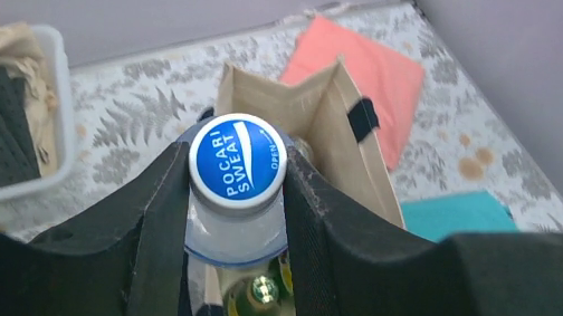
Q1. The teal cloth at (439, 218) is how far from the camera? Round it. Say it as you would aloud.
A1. twenty-four inches

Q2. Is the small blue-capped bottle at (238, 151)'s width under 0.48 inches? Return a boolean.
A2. false

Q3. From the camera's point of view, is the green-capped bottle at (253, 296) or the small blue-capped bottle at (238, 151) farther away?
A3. the green-capped bottle

